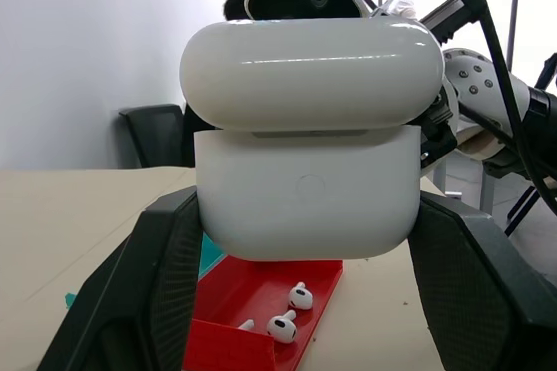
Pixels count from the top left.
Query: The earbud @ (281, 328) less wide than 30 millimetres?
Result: yes
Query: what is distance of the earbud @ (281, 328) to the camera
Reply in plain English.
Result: About 273 millimetres.
